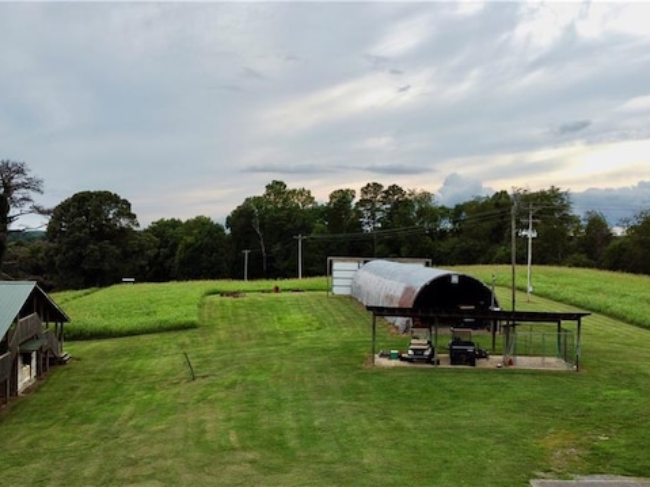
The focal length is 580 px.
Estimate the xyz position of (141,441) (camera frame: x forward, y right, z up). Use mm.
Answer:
(15114, -4791, -5181)

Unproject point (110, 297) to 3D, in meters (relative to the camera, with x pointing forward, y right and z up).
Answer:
(45.61, -16.95, -4.30)

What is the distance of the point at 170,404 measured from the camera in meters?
18.6

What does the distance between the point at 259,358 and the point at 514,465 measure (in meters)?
13.7

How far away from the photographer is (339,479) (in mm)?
11950

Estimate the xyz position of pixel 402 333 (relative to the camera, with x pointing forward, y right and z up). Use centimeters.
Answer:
(2836, 373, -434)

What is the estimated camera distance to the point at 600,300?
38829 millimetres

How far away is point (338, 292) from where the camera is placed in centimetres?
4424

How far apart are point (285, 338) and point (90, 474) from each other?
16.4 metres

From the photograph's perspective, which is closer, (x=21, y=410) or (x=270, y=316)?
(x=21, y=410)

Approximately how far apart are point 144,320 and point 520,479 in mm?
27057

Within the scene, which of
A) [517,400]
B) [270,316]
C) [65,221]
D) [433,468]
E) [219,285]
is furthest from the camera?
[65,221]

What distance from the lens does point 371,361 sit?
2253 centimetres

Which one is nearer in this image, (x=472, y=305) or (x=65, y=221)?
(x=472, y=305)

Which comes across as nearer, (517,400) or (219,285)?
(517,400)

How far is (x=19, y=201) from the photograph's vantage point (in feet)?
129

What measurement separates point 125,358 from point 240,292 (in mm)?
20003

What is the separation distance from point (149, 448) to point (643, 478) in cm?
1106

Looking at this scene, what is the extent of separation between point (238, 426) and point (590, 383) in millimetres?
11763

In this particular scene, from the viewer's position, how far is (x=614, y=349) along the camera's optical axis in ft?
82.6

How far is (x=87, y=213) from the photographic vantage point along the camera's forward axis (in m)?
65.7

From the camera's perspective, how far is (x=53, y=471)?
13.3 m

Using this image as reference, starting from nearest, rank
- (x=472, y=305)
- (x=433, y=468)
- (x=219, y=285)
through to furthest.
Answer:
(x=433, y=468), (x=472, y=305), (x=219, y=285)
